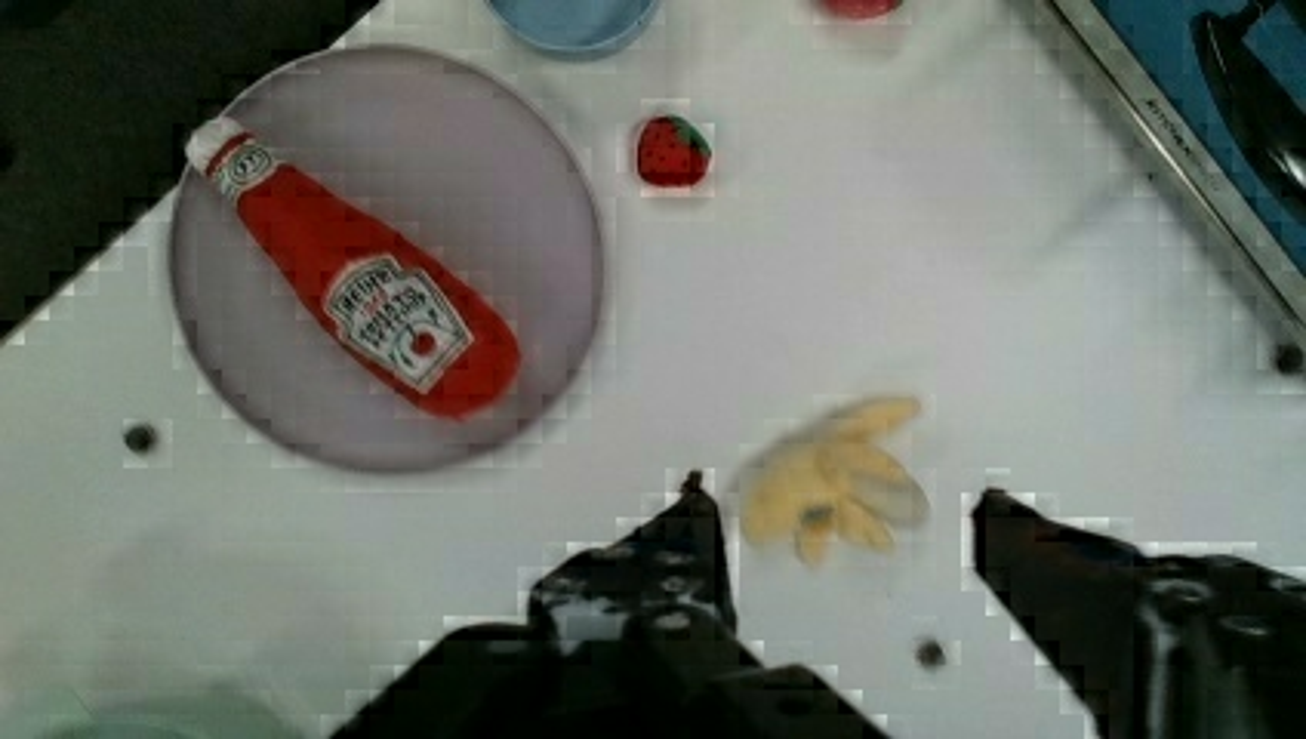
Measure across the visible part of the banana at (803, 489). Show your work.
Physical size ≈ 10.5 cm
Opposite edges: (738, 503), (904, 468)
Size in pixels = √((904 − 738)² + (503 − 468)²) = 170 px
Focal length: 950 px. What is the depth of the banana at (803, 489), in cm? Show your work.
Depth = focal length × physical size / size in pixels = 950 × 10.5 / 170 = 58.7 cm
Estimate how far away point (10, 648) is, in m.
0.580
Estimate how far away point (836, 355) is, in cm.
59.1
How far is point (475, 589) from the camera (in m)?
0.590
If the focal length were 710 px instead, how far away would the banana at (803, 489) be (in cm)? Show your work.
Depth = focal length × physical size / size in pixels = 710 × 10.5 / 170 = 43.9 cm
